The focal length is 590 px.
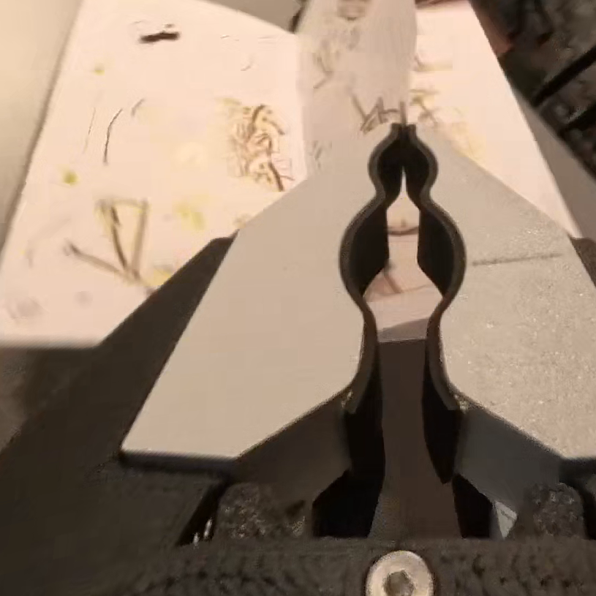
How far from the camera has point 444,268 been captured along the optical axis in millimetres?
100

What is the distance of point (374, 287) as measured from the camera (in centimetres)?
19.0

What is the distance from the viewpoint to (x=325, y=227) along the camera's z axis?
0.099 m

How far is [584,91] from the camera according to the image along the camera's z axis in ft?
8.660

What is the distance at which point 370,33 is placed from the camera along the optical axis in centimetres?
13.6

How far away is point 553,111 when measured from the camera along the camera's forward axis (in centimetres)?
224.5

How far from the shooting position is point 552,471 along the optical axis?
2.56 inches

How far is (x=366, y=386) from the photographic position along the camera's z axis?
7.6 centimetres

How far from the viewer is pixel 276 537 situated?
0.211 ft

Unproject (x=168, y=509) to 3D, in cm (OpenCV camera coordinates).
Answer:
(-1.2, 2.0, 6.9)
